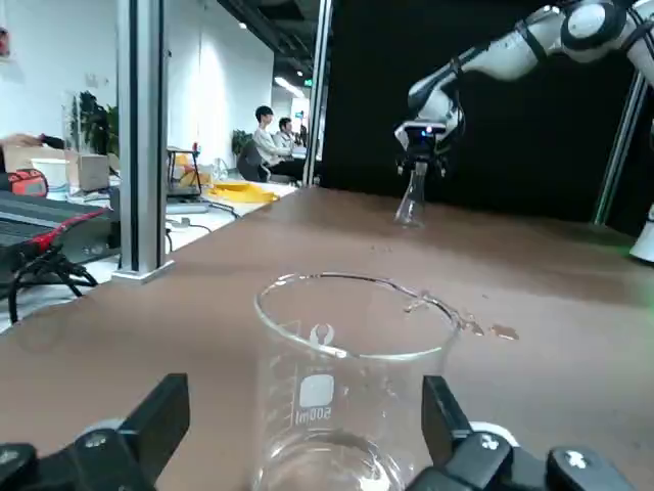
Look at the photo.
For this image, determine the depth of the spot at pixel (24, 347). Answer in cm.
32 centimetres
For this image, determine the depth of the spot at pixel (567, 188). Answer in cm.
153 centimetres
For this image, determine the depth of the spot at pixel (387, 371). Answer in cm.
17 centimetres
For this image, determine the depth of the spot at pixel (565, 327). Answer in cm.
49 centimetres
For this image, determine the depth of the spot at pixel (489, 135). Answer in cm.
151 centimetres
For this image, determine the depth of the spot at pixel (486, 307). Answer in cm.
53 centimetres
